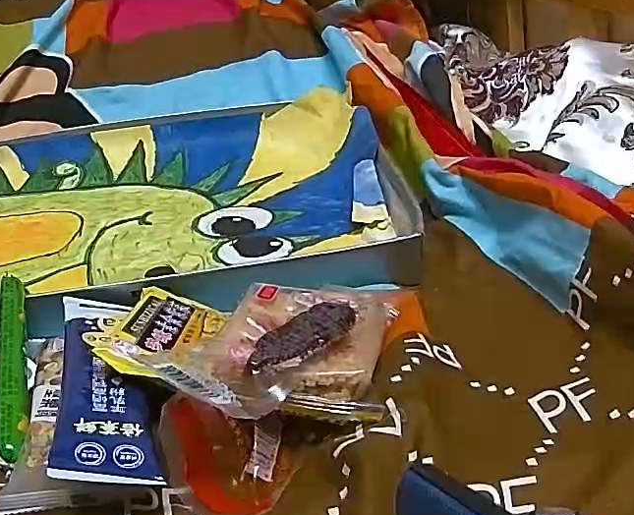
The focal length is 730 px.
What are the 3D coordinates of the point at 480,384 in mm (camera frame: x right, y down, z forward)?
(79, 59, 340)

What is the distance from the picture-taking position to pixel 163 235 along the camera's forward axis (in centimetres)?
52.9

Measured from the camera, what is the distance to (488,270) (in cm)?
45.2

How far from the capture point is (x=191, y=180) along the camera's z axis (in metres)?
0.601

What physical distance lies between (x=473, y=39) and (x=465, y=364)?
52.6cm

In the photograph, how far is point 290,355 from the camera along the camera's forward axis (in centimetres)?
30.1

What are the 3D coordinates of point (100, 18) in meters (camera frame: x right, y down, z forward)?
(-0.220, -0.256, 0.727)

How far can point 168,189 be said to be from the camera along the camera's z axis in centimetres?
59.0

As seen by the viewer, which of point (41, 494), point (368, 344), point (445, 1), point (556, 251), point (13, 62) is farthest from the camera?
point (445, 1)

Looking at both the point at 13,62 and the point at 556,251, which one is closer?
the point at 556,251

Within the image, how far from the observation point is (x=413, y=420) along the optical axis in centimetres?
29.8

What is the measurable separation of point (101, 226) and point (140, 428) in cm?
28.8

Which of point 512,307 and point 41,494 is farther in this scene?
point 512,307

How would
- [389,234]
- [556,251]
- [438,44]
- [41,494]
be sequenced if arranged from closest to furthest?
1. [41,494]
2. [556,251]
3. [389,234]
4. [438,44]

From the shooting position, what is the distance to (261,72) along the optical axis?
2.299 feet

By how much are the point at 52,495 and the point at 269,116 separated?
439 millimetres

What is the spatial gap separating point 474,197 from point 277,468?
0.275m

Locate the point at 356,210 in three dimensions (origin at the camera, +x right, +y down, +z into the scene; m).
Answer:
(0.028, -0.033, 0.524)

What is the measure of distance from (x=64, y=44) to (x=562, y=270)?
561mm

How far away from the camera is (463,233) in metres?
0.493

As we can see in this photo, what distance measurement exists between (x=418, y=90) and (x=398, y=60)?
9.6 centimetres

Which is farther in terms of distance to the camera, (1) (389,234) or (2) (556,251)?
(1) (389,234)

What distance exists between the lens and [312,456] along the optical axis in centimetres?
30.0
